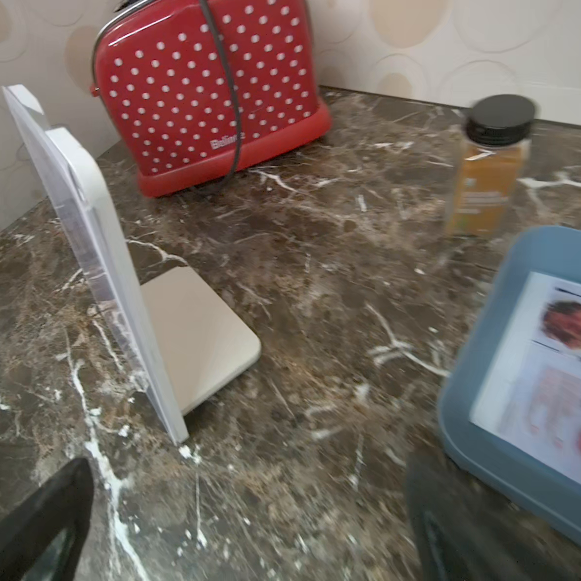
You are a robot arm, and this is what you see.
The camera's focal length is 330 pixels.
**What is the two-direction offset between the gripper axis and the red toaster at (159, 73)? (Unit: cm)**
Adjust 9.8 centimeters to the left and 12.0 centimeters up.

**Tool tip moves 50 centimeters along its heading. Still short of the red toaster at (159, 73) afterwards?**
no

